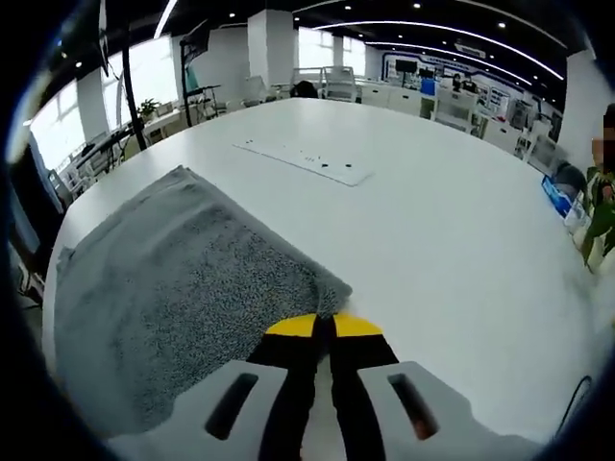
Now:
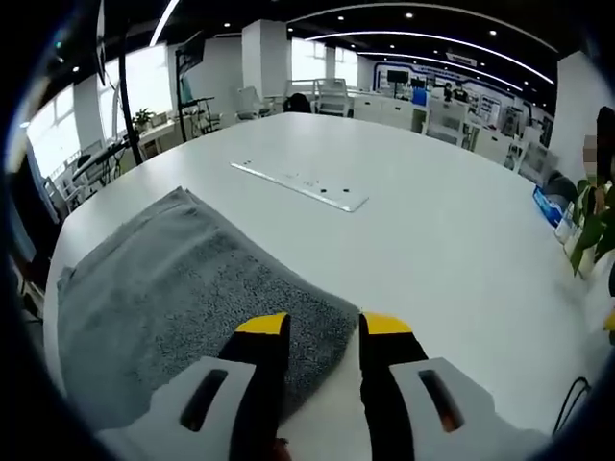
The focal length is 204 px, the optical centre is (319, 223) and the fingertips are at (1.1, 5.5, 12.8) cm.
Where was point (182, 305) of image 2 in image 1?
[170, 276]
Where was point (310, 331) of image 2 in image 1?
[301, 306]
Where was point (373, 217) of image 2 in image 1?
[376, 191]
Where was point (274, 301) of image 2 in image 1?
[264, 271]
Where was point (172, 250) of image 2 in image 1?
[167, 224]
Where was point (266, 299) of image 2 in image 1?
[256, 269]
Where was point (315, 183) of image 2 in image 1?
[317, 159]
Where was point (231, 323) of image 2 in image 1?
[216, 293]
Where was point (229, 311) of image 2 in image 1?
[216, 281]
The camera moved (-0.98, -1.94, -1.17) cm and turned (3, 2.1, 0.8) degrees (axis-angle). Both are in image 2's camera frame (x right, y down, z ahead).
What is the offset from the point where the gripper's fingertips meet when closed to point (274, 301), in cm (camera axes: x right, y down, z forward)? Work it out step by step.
Same point in image 1: (264, 271)
Lens distortion: small
With the camera's turn undone = (264, 271) rotated by (-3, -2.1, -0.8) degrees = (256, 284)
Parallax in x = 256 - 274 = -18 px
Pixels from centre = 256 - 319 = -63 px
Depth = (focal length * move right - pixels from centre * move ahead) / parallax = (204 * (-0.98) - (-63) * (-1.17)) / (-18) = (-199.92 - 73.71) / (-18) = -273.63 / (-18) = 15.2 cm
Right of the camera ≈ -3.6 cm
Down from the camera ≈ 6.3 cm
Offset = (right, down, depth) - fingertips = (-3.6, 6.3, 15.2) - (1.1, 5.5, 12.8) = (-4.7, 0.8, 2.4) cm
Between the fingers? no
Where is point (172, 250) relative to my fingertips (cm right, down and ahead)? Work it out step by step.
Same point in image 1: (167, 224)
Lens distortion: too large to triangulate
Depth ≈ 19.8 cm
Right of the camera ≈ -17.7 cm
Down from the camera ≈ 3.3 cm
Offset = (right, down, depth) - fingertips = (-17.7, 3.3, 19.8) - (1.1, 5.5, 12.8) = (-18.8, -2.2, 7.0) cm
Between the fingers? no
